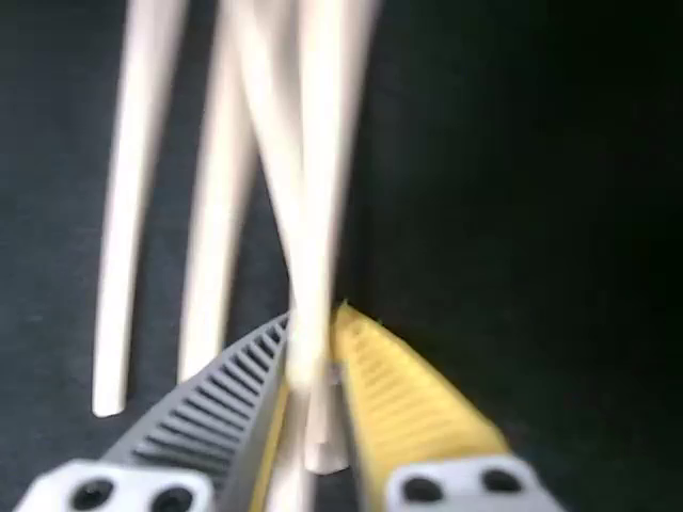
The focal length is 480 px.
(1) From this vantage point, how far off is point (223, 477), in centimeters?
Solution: Looks like 7.9 cm.
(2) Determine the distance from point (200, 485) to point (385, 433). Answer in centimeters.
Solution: Just about 3.3 cm.
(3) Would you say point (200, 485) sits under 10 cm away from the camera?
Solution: Yes.
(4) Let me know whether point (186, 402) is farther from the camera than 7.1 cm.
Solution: Yes.
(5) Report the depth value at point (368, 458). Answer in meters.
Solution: Close to 0.083 m.
